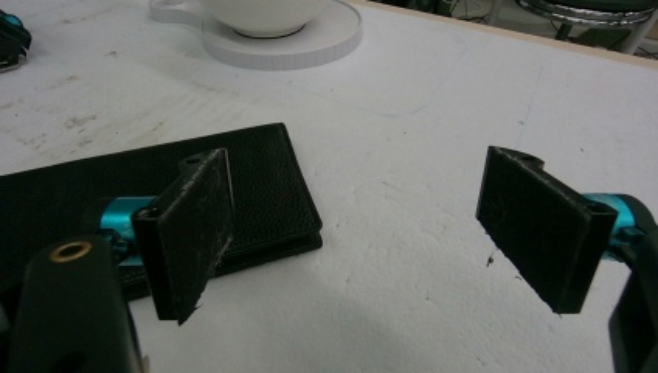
I want to know how far the wallet at (266, 187) is from the camera.
Options: 8.9 centimetres | 18.1 centimetres
18.1 centimetres
Next: the spot at (557, 306) or the spot at (388, 80), which is closer to the camera?
Options: the spot at (388, 80) | the spot at (557, 306)
the spot at (557, 306)
From where this photo was taken, how far away is the spot at (53, 118)?
Options: 25.5 centimetres | 49.5 centimetres
25.5 centimetres
